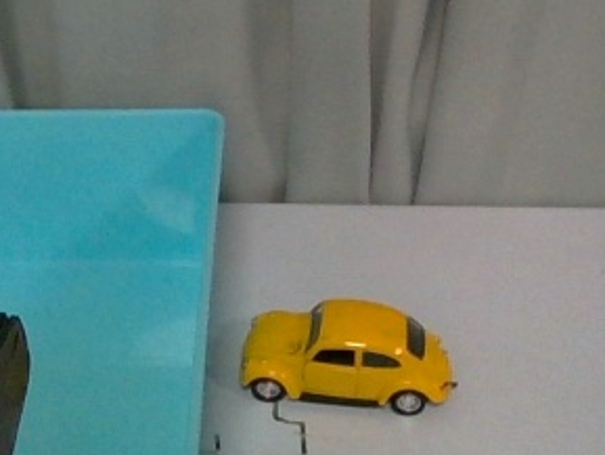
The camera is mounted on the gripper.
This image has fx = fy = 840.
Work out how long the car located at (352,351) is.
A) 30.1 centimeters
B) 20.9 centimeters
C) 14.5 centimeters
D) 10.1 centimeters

D)

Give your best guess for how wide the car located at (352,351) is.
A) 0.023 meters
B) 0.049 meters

B)

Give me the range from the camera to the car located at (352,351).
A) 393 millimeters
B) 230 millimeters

A)

